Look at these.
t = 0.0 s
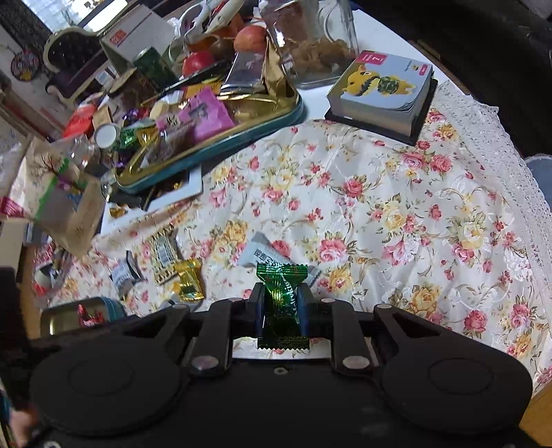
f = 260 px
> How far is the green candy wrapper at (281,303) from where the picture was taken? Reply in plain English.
Relative to the camera, the green candy wrapper at (281,303) sits at a depth of 5.2 inches.
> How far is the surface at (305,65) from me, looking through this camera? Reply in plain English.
Looking through the camera, the surface at (305,65) is about 13.0 inches away.
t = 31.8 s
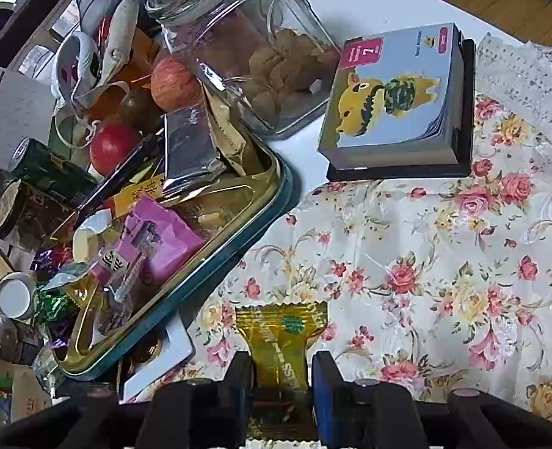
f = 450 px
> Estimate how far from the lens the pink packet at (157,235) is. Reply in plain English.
The z-distance from the camera to the pink packet at (157,235) is 15.6 inches.
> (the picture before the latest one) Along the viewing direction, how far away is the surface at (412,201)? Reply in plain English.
The range from the camera to the surface at (412,201) is 9.4 inches.
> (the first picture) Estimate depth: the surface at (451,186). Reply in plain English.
Looking through the camera, the surface at (451,186) is about 9.1 inches away.
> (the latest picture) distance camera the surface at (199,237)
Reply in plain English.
The z-distance from the camera to the surface at (199,237) is 15.6 inches.
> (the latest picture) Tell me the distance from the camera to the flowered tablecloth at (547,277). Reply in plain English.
From the look of it, the flowered tablecloth at (547,277) is 10.1 inches from the camera.
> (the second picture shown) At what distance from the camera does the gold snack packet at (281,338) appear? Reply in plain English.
Along the camera's viewing axis, the gold snack packet at (281,338) is 5.2 inches out.
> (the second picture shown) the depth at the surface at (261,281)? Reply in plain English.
The depth at the surface at (261,281) is 14.6 inches.
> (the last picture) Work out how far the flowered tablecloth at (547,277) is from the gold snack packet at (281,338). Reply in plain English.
Measured in 3D, the distance from the flowered tablecloth at (547,277) to the gold snack packet at (281,338) is 8.4 inches.
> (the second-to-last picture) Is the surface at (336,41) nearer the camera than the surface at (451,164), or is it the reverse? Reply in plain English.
The surface at (336,41) and the surface at (451,164) differ in depth, and the closer of them is the surface at (451,164).
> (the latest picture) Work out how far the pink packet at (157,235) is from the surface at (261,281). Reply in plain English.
The straight-line distance between the pink packet at (157,235) and the surface at (261,281) is 4.1 inches.
